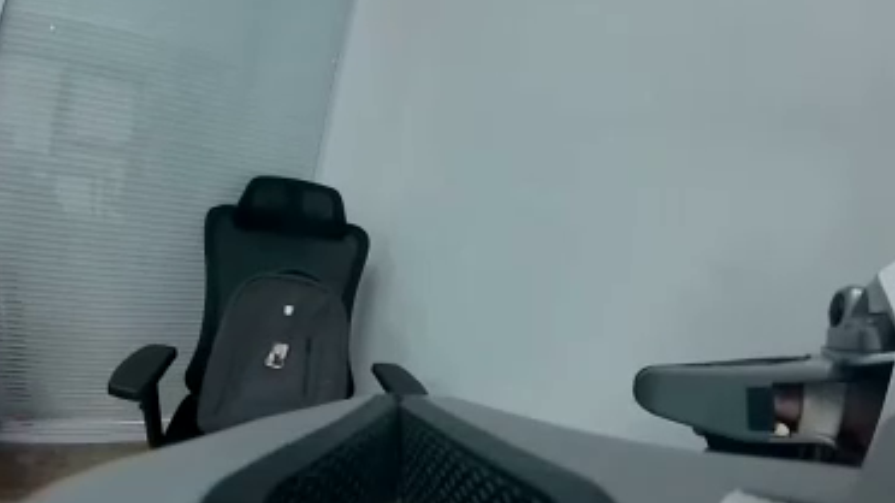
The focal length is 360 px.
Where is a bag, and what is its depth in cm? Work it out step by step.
Pixel: (282, 340)
Endpoints: (212, 350), (347, 350)
Apparent size = 347 − 212 = 135 px
Real size ≈ 34.3 cm
Depth = focal length × real size / apparent size = 360 × 34.3 / 135 = 91.5 cm
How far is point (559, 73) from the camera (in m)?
0.881
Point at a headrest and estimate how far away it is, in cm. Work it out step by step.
Pixel: (292, 208)
Endpoints: (240, 200), (343, 211)
Apparent size = √((343 − 240)² + (211 − 200)²) = 104 px
Real size ≈ 32.9 cm
Depth = focal length × real size / apparent size = 360 × 32.9 / 104 = 113.9 cm
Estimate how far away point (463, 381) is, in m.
1.056
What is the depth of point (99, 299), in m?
0.942
